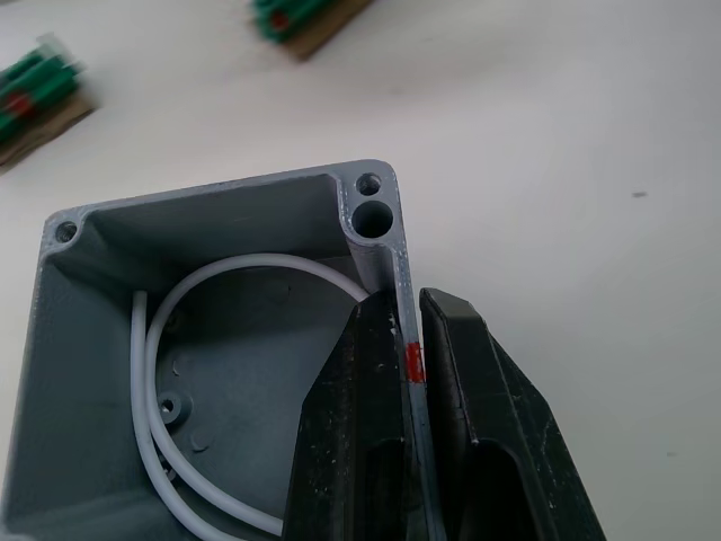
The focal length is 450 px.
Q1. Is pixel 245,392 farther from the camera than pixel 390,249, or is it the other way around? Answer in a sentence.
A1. Looking at pixel 245,392 and pixel 390,249, the one further back is pixel 245,392.

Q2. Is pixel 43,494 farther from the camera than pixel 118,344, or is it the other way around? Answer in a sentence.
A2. Looking at pixel 43,494 and pixel 118,344, the one further back is pixel 118,344.

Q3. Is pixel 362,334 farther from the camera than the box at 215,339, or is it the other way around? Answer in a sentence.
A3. Looking at pixel 362,334 and the box at 215,339, the one further back is the box at 215,339.

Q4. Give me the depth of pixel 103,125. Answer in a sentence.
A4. Pixel 103,125 has a depth from the camera of 15.9 centimetres.

